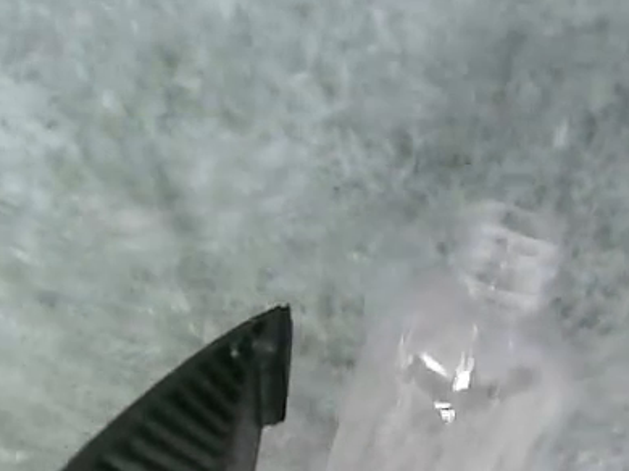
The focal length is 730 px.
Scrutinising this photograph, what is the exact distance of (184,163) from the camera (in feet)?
0.52

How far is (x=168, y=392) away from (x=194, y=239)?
5.9 centimetres

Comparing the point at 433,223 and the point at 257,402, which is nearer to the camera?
the point at 257,402

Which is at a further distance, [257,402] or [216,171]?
[216,171]

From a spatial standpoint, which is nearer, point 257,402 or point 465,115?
point 257,402

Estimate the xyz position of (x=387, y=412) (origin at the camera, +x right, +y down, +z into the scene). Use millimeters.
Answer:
(18, 44, 182)

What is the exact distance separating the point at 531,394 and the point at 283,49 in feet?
0.34

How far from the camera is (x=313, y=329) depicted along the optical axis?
0.17 m

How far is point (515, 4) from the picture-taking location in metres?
0.14

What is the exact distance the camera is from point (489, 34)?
5.68 inches

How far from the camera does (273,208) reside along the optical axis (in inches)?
6.34

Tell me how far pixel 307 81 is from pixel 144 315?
6.7cm

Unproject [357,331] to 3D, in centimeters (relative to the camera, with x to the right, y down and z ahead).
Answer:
(1.0, 2.3, 17.3)

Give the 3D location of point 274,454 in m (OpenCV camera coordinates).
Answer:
(-0.010, 0.055, 0.187)

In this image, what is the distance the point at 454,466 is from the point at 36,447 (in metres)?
0.10

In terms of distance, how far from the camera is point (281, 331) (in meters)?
0.12

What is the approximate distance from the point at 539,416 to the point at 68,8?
143 mm

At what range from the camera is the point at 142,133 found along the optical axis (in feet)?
0.51

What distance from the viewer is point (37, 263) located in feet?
0.55

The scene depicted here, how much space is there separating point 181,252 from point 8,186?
0.127 feet

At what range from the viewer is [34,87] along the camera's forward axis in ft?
0.50
